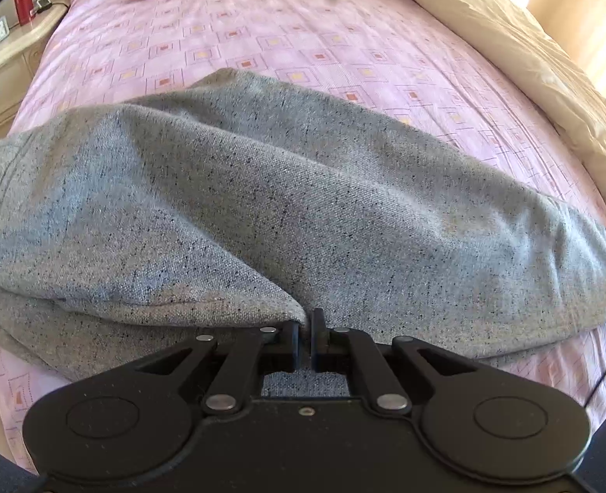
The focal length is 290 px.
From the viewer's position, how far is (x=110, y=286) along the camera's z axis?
125 millimetres

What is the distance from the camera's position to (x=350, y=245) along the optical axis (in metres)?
0.151

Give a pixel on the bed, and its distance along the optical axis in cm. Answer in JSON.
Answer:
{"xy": [344, 53], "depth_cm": 28.3}

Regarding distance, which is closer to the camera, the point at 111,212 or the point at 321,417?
the point at 321,417

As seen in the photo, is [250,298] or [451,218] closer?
[250,298]

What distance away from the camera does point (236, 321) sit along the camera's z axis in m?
0.127

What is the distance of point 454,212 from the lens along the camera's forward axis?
17.8 cm

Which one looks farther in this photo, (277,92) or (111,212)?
(277,92)

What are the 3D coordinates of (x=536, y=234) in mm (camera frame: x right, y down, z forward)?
(199, -10, 191)

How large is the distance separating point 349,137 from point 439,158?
0.224 feet

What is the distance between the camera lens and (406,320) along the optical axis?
5.89 inches

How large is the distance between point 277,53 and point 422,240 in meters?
0.246

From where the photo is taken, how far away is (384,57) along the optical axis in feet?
0.978

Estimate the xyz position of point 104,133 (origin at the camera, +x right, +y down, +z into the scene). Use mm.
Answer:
(-119, -67, 135)

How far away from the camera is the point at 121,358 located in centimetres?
12.3

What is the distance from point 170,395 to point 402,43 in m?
0.473

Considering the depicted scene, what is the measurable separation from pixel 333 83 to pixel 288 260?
19.7 cm

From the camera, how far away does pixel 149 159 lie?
0.143m
